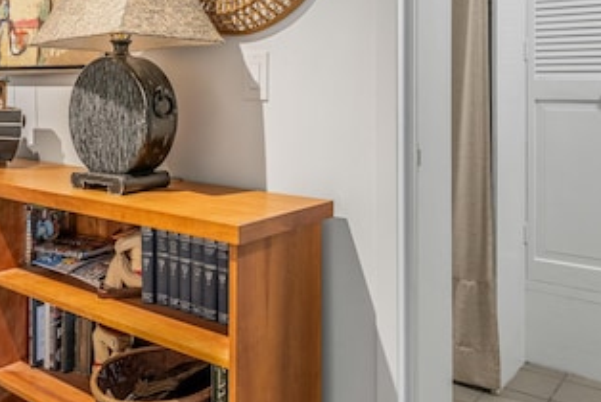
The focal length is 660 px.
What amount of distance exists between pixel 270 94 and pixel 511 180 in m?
1.43

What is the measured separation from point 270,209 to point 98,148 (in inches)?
20.7

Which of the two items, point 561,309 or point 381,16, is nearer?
point 381,16

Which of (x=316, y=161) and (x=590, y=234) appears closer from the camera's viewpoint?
(x=316, y=161)

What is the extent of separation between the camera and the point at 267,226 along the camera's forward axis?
1.42 metres

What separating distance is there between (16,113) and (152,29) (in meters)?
0.80

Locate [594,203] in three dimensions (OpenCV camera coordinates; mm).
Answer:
(1227, 5, 2754)

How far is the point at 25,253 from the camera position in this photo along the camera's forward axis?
2039 mm

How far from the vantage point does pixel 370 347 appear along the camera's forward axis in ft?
5.39

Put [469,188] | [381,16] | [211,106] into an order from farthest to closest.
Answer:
[469,188]
[211,106]
[381,16]

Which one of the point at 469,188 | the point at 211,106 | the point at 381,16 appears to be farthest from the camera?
the point at 469,188

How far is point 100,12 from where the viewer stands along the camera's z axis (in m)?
1.57

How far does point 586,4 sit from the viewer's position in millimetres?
2654

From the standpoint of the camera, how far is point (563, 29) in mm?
2726

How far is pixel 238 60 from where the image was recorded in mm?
1800

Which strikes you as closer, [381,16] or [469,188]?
[381,16]

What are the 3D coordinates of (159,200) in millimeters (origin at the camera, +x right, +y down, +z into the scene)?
(-340, -7, 1596)

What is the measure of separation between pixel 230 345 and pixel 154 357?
0.58 metres

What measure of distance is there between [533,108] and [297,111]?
61.0 inches

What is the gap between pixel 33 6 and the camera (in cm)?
230

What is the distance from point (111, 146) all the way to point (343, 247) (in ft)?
2.12

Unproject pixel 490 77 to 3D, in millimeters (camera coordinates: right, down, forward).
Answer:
(766, -500, 2591)

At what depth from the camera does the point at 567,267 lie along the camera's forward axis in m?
2.86
